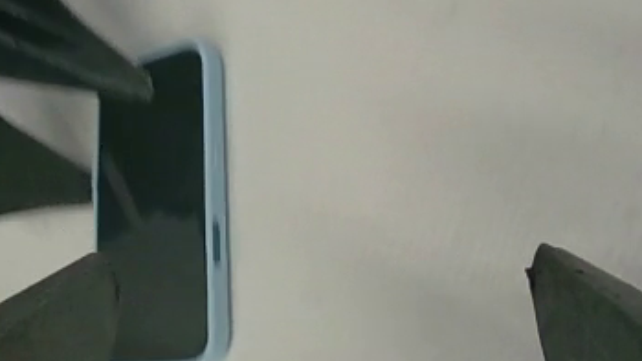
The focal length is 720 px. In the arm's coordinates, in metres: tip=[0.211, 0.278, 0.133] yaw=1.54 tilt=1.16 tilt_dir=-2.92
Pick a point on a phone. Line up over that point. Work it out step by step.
Phone: pixel (158, 180)
Going straight down, the gripper lands at: (506, 293)
Error right in the image ≈ -0.157 m
Error up in the image ≈ 0.057 m
Image right, in the arm's axes = (cos(yaw), sin(yaw)) = (cos(1.54), sin(1.54)) = (0.031, 1.000)
Image up, in the arm's axes = (-sin(yaw), cos(yaw)) = (-1.000, 0.031)
Move = error right · image right + error up · image up = -0.157 · (0.031, 1.000) + 0.057 · (-1.000, 0.031) = (-0.062, -0.155) m
New position = tip + move = (0.211, 0.278) + (-0.062, -0.155) = (0.149, 0.123) m
Distance to move = √((-0.062)² + (-0.155)²) = 0.167 m
Lined up already (within 0.02 m)? 0.167 ≥ 0.02, so no
